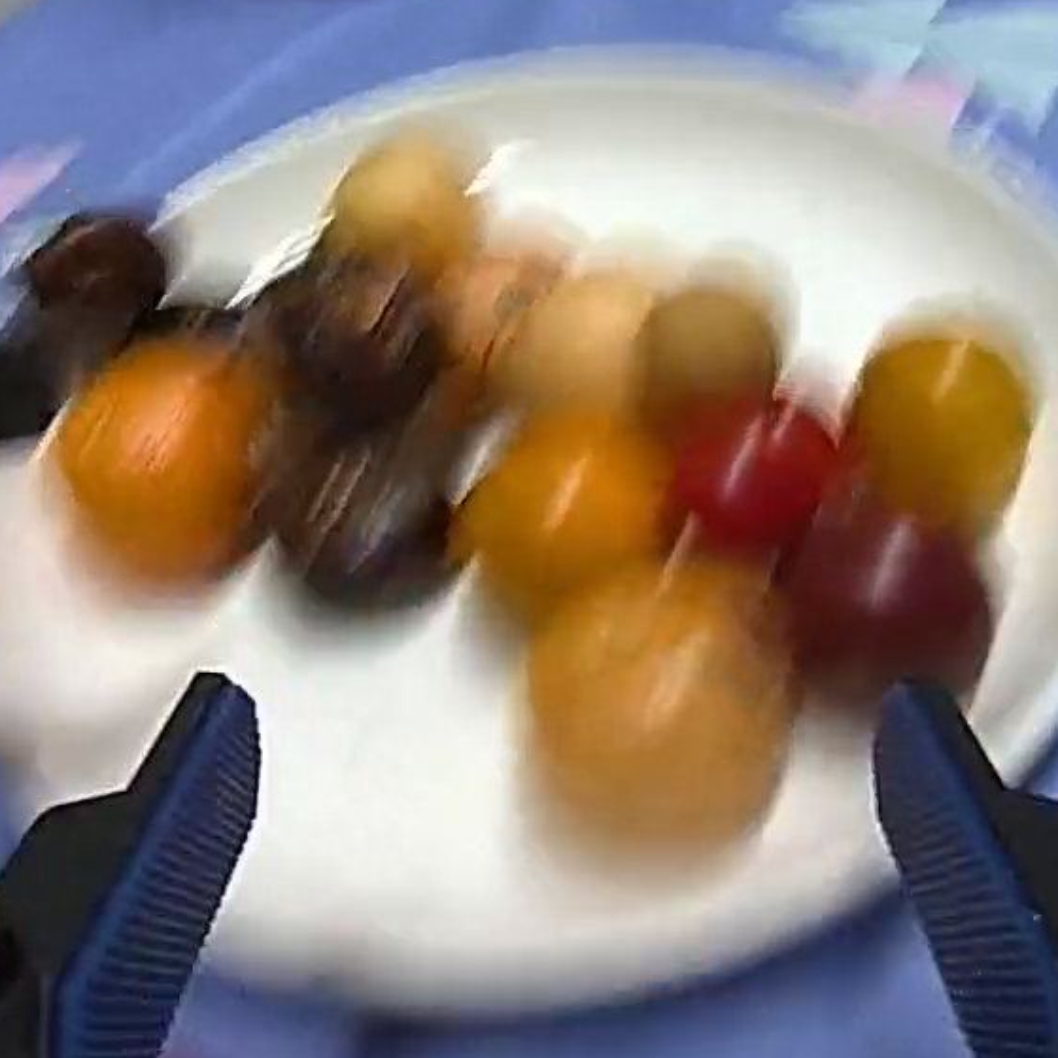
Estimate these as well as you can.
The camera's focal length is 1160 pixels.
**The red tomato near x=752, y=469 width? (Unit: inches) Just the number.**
1.1

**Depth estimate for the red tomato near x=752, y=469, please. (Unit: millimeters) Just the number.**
191

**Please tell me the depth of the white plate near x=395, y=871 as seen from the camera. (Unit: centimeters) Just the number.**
18.6

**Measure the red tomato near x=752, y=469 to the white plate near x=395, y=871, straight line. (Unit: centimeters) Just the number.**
9.1

